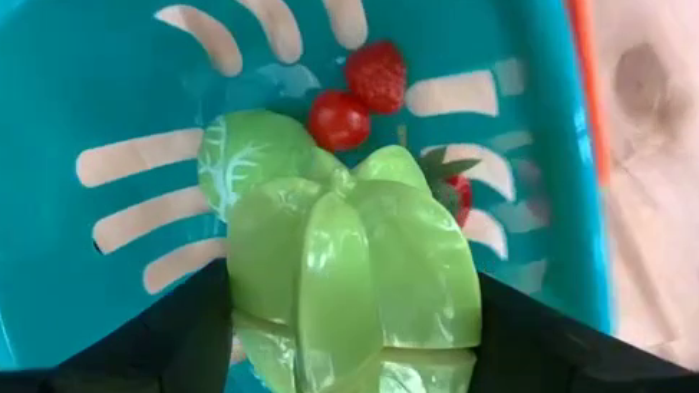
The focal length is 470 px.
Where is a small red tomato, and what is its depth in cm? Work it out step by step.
Position in the image: (338, 121)
Edges: (309, 121), (369, 121)
Apparent size = 369 − 309 = 60 px
Actual size ≈ 2.3 cm
Depth = focal length × actual size ÷ apparent size = 470 × 2.3 ÷ 60 = 18.0 cm
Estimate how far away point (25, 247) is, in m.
0.145
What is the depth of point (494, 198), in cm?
16.4
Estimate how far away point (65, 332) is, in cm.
15.5
